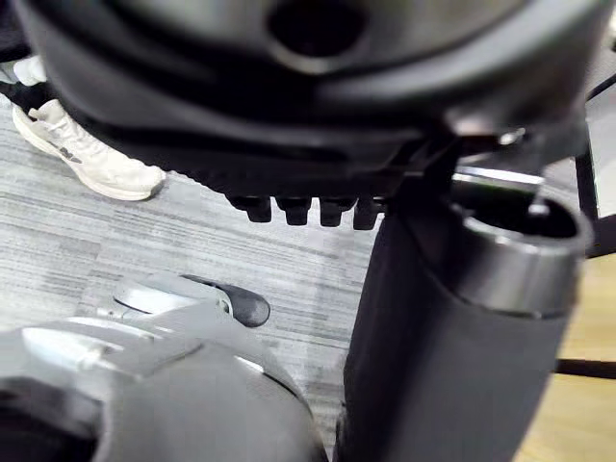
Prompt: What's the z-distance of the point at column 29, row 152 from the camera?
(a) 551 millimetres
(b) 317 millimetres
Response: (a)

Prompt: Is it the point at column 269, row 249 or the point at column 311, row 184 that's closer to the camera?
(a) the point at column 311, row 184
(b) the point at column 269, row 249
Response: (a)

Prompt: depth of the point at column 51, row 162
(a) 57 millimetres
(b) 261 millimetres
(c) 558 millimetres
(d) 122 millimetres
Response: (c)

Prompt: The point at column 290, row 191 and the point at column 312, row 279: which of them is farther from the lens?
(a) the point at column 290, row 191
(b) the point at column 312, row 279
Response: (b)

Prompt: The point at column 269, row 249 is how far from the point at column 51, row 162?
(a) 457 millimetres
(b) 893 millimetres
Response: (a)

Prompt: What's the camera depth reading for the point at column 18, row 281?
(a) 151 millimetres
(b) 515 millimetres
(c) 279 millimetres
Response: (b)

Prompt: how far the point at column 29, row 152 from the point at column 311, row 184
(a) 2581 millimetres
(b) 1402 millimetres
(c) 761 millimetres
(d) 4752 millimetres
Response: (c)

